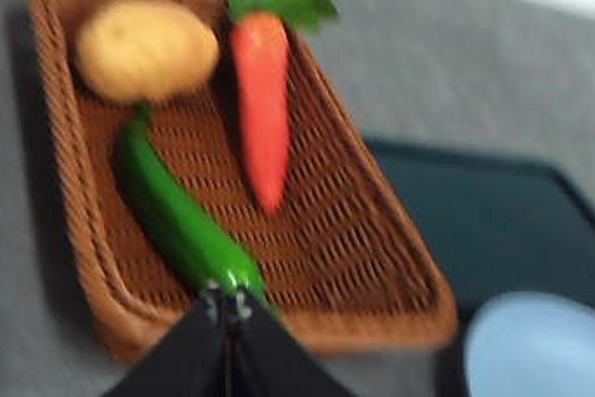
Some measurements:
Input: Which one are the fingertips closer to: the tan potato at (146, 47) or the long glossy dark green pepper at (174, 210)? Tell me briefly.
Output: Closest is the long glossy dark green pepper.
Input: how far in front of the tool tip is the orange-red carrot at (259, 104), along the approach
I need it in millimetres. No need to be exact. Tell me briefly.
Output: Estimated 351 mm.
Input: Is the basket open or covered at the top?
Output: Open at the top
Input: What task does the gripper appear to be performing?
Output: It appears to be picking up or placing a green pepper.
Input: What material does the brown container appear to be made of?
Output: It appears to be made of woven wicker or a wicker-like material.
Input: am I lined up on the orange-red carrot at (259, 104) to within 50 mm
Answer yes or no.
Output: No.
